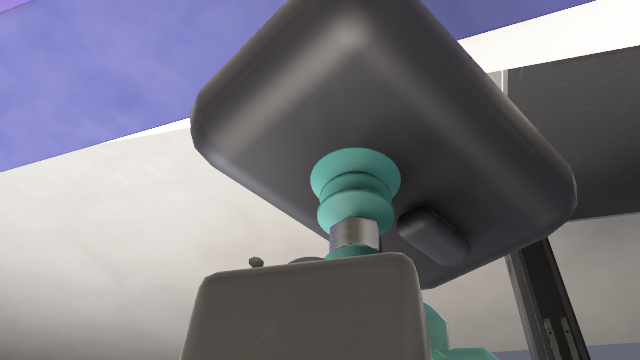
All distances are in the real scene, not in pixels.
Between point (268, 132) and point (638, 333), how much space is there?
90.73 inches

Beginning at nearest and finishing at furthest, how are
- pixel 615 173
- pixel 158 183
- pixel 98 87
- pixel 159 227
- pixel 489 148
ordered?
pixel 489 148 → pixel 98 87 → pixel 615 173 → pixel 158 183 → pixel 159 227

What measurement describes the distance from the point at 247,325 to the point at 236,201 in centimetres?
146.2

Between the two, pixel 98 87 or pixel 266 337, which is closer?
pixel 266 337

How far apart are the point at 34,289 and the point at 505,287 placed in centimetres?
179.7

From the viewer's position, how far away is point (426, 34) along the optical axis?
112 mm

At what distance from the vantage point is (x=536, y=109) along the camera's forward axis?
0.906m

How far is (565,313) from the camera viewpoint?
86.3 cm

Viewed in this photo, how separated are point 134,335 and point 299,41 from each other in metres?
2.322

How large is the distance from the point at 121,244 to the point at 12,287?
609mm

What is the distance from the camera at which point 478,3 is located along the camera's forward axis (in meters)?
0.255

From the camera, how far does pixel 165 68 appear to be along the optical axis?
0.292 m

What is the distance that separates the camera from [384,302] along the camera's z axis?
6.1 cm

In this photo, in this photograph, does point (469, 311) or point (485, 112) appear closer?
point (485, 112)

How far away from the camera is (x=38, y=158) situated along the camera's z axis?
1.152ft

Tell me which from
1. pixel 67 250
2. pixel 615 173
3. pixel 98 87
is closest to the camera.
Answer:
pixel 98 87

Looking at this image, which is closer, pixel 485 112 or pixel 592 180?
pixel 485 112

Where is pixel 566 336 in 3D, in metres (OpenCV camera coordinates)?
(0.419, 0.266, 0.834)

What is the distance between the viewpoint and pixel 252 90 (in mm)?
121

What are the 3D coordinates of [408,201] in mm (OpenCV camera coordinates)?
(25, 6, 141)

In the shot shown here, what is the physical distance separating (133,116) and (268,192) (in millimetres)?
212

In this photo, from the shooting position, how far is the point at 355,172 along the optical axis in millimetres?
127

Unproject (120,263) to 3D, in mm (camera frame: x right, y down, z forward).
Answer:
(-721, 302, 1772)
